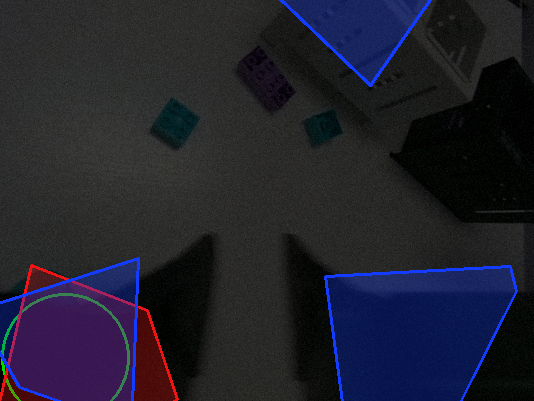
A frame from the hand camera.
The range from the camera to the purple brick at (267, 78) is 34 cm.
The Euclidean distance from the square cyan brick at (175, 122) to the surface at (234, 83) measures 9 cm.
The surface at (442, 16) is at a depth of 34 cm.
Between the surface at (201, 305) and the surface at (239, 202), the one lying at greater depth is the surface at (239, 202).
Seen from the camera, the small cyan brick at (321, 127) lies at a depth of 37 cm.
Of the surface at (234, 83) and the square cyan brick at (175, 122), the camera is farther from the surface at (234, 83).
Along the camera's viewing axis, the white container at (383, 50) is 31 cm out.
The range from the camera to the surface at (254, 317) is 34 cm.
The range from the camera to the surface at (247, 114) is 35 cm.
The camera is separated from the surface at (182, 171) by 31 cm.
